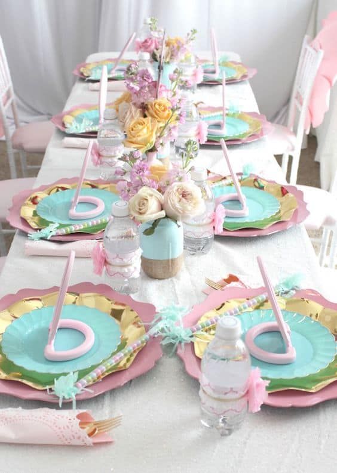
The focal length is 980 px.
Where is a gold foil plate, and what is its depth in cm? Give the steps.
Position in the image: (285, 305)
Edges: (199, 320), (334, 335)
Apparent size = √((334 - 199)² + (335 - 320)²) = 136 px
True size ≈ 22.4 cm
Depth = focal length × true size / apparent size = 980 × 22.4 / 136 = 161.4 cm
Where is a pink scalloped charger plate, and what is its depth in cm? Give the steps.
Position in the image: (27, 227)
Edges: (9, 208), (103, 232)
Apparent size = √((103 - 9)² + (232 - 208)²) = 97 px
True size ≈ 19.2 cm
Depth = focal length × true size / apparent size = 980 × 19.2 / 97 = 194.0 cm
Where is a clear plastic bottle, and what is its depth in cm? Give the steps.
Position in the image: (225, 377)
Edges: (220, 435), (229, 315)
Apparent size = √((229 - 220)² + (435 - 315)²) = 120 px
True size ≈ 16.7 cm
Depth = focal length × true size / apparent size = 980 × 16.7 / 120 = 136.4 cm
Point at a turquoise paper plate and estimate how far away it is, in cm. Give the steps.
Position in the image: (302, 340)
Edges: (242, 327), (333, 358)
Apparent size = √((333 - 242)² + (358 - 327)²) = 96 px
True size ≈ 15.1 cm
Depth = focal length × true size / apparent size = 980 × 15.1 / 96 = 154.1 cm
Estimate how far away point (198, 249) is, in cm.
185.2
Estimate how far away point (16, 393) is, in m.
1.442
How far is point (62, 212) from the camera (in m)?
1.988
